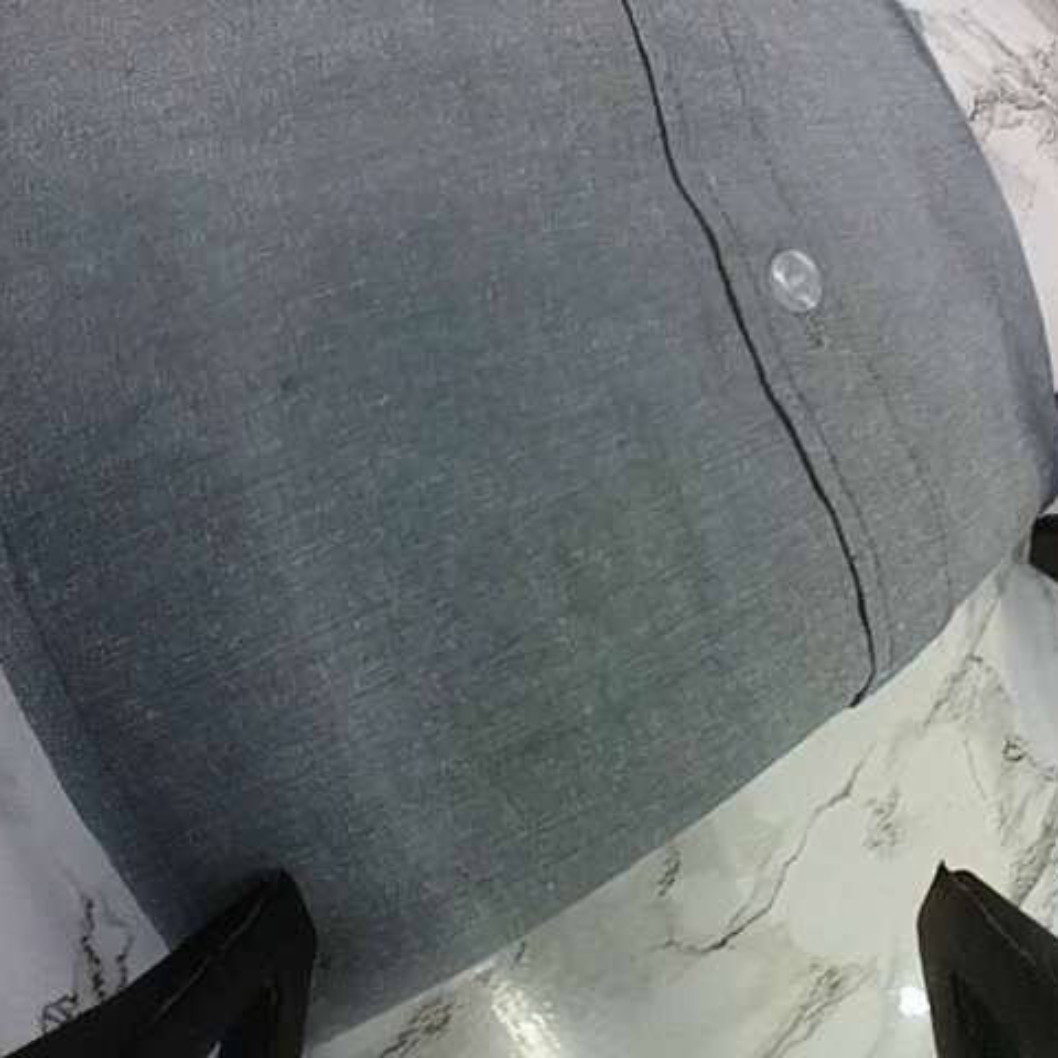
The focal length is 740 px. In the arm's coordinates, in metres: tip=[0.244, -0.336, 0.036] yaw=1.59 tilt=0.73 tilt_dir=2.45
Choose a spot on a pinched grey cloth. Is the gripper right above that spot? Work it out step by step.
Pinched grey cloth: at (426, 505)
Where the gripper would land: (579, 906)
Offset right in the image ≈ -0.022 m
Offset up in the image ≈ 0.058 m
Image right, in the arm's axes = (cos(yaw), sin(yaw)) = (cos(1.59), sin(1.59)) = (-0.019, 1.000)
Image up, in the arm's axes = (-sin(yaw), cos(yaw)) = (-1.000, -0.019)
Move = offset right × image right + offset up × image up = -0.022 × (-0.019, 1.000) + 0.058 × (-1.000, -0.019) = (-0.058, -0.023) m
New position = tip + move = (0.244, -0.336) + (-0.058, -0.023) = (0.186, -0.359) m
Length of the move = √((-0.058)² + (-0.023)²) = 0.062 m
Lined up (within 0.02 m)? 0.062 ≥ 0.02, so no
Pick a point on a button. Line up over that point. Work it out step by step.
Button: at (794, 276)
Where the gripper would land: (579, 906)
Offset right in the image ≈ 0.041 m
Offset up in the image ≈ 0.103 m
Image right, in the arm's axes = (cos(yaw), sin(yaw)) = (cos(1.59), sin(1.59)) = (-0.019, 1.000)
Image up, in the arm's axes = (-sin(yaw), cos(yaw)) = (-1.000, -0.019)
Move = offset right × image right + offset up × image up = 0.041 × (-0.019, 1.000) + 0.103 × (-1.000, -0.019) = (-0.104, 0.039) m
New position = tip + move = (0.244, -0.336) + (-0.104, 0.039) = (0.140, -0.297) m
Length of the move = √((-0.104)² + 0.039²) = 0.111 m
Already lined up (within 0.02 m)? 0.111 ≥ 0.02, so no
